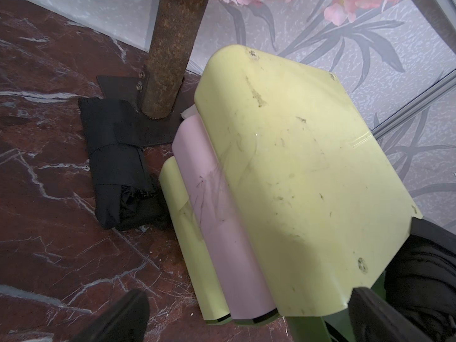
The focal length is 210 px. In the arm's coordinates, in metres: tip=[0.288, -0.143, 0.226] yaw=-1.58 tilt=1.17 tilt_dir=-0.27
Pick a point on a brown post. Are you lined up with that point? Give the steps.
Brown post: at (181, 10)
Where the gripper would land if it went straight down: (151, 326)
Gap right in the image ≈ -0.074 m (measured parallel to the ground, though from here the point appears right of the landing spot)
Gap up in the image ≈ 0.275 m
Image right, in the arm's axes = (cos(yaw), sin(yaw)) = (cos(-1.58), sin(-1.58)) = (-0.009, -1.000)
Image up, in the arm's axes = (-sin(yaw), cos(yaw)) = (1.000, -0.009)
Move = gap right × image right + gap up × image up = -0.074 × (-0.009, -1.000) + 0.275 × (1.000, -0.009) = (0.276, 0.072) m
New position = tip + move = (0.288, -0.143) + (0.276, 0.072) = (0.564, -0.071) m
Distance to move = √(0.276² + 0.072²) = 0.285 m
Lined up (within 0.02 m)? 0.285 ≥ 0.02, so no
